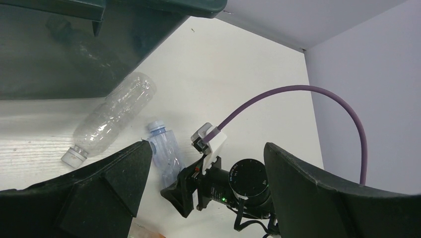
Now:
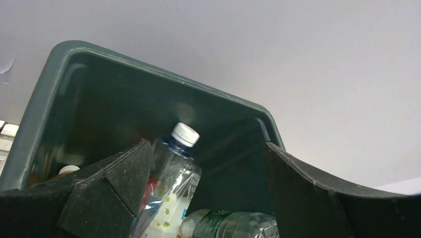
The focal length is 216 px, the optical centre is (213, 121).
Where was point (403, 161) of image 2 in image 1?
out of view
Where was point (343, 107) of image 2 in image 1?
out of view
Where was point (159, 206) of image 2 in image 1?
out of view
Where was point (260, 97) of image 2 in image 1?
out of view
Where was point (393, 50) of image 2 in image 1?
out of view
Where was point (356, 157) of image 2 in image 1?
out of view
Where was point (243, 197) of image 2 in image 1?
out of view
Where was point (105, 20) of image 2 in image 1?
out of view
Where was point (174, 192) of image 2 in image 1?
out of view
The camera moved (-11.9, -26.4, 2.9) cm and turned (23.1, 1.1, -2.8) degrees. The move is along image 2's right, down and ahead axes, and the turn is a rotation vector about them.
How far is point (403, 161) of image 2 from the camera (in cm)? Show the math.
Same point in image 1: out of view, so can't triangulate
Estimated depth ≈ 64.8 cm
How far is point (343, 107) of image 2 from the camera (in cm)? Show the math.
Same point in image 1: out of view, so can't triangulate
Estimated depth ≈ 40.7 cm
